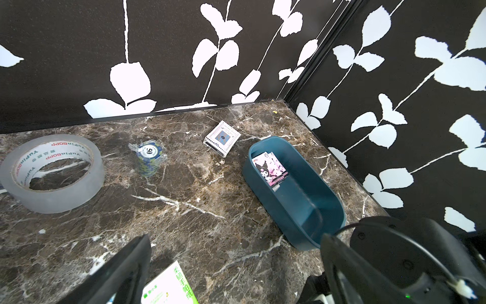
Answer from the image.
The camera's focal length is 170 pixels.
Distance from the claw tips to the tape roll located at (57, 201) is estimated at 27.3 centimeters.
Moving straight along its axis, the tool tip reaches the level of the storage box located at (310, 210) after 26.0 centimeters.
Compared with the fingertips, the storage box located at (310, 210) sits off to the side by 18.5 centimeters to the right.
